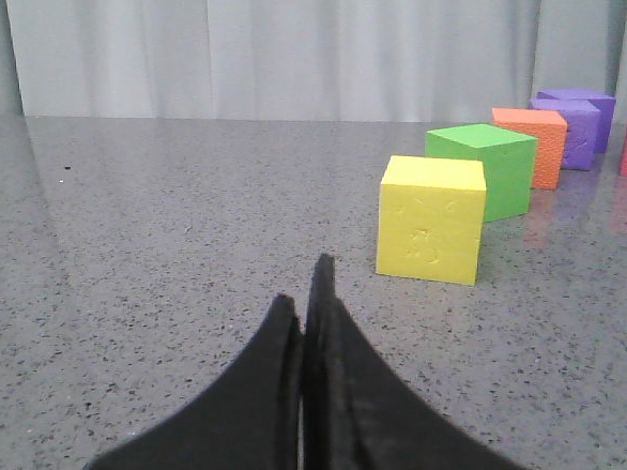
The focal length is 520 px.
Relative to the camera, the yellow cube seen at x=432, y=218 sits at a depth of 310 millimetres.
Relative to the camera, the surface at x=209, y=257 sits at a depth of 358 millimetres.
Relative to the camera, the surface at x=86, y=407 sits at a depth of 230 millimetres.
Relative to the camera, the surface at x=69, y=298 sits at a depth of 312 millimetres.
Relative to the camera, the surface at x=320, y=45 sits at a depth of 715 millimetres.
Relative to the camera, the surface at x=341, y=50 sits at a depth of 716 millimetres.
